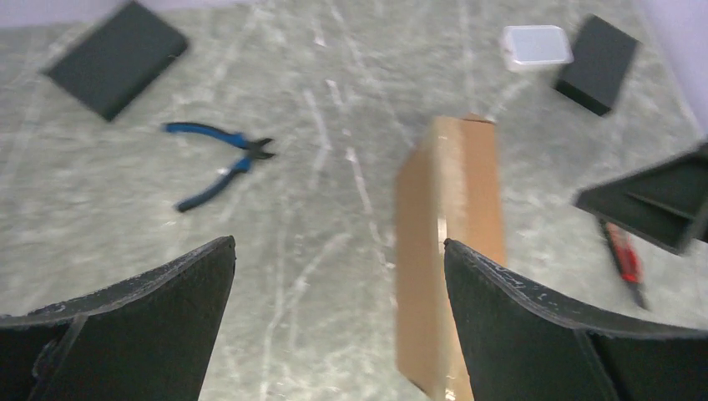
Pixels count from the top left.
Q1. You're trying to reach the box at pixel (x=448, y=200). Move left or right?
A1. right

Q2. The box at pixel (x=448, y=200): how far in front of the fingers, along the direction the hand points?
A2. 12.8 cm

